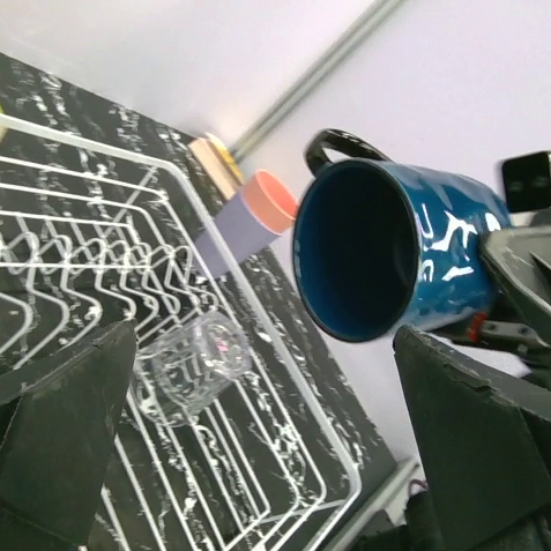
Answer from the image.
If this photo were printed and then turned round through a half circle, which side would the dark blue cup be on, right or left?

left

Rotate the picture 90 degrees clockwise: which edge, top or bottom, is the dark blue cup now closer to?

bottom

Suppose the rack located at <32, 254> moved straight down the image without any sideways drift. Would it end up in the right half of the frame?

no

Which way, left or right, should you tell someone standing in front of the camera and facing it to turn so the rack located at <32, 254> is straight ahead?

right

